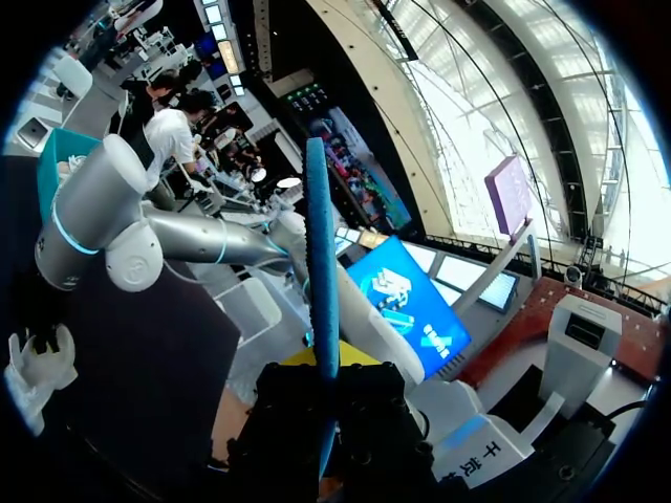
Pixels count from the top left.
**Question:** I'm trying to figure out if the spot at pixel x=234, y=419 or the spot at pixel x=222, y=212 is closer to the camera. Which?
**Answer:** the spot at pixel x=234, y=419

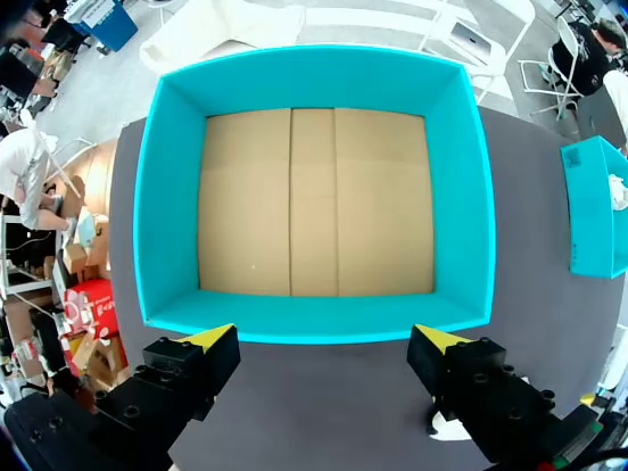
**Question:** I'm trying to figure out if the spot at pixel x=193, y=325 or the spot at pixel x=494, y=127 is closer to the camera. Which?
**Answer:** the spot at pixel x=193, y=325

